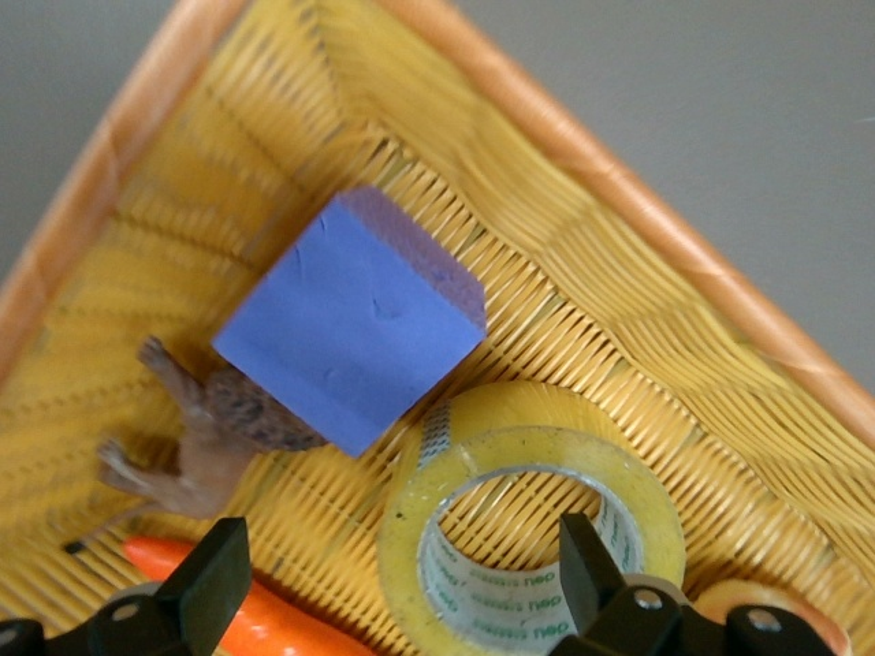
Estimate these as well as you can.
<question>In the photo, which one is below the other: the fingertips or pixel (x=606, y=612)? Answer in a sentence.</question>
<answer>In the photo, pixel (x=606, y=612) is below the fingertips.</answer>
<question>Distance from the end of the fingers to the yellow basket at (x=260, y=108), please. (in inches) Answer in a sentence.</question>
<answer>Measured from the fingertips, the yellow basket at (x=260, y=108) is 5.5 in away.</answer>
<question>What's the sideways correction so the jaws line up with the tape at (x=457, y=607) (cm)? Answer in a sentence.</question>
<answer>Measured left/right from the fingertips, the tape at (x=457, y=607) sits 1.8 cm to the right.</answer>
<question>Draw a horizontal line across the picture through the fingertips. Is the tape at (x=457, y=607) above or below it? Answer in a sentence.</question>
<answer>In the picture, the tape at (x=457, y=607) is below the fingertips.</answer>
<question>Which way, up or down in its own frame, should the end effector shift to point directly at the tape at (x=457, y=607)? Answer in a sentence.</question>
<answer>In the gripper's frame, the vertical direction toward the tape at (x=457, y=607) is down.</answer>
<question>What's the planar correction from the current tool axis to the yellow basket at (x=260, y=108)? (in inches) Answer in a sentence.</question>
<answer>The in-plane displacement from the gripper axis to the yellow basket at (x=260, y=108) amounts to 1.9 in to the left and 5.1 in up.</answer>
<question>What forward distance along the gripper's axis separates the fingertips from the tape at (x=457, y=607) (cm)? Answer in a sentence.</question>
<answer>For the fingertips to be even with the tape at (x=457, y=607), the arm must advance 4.3 cm.</answer>
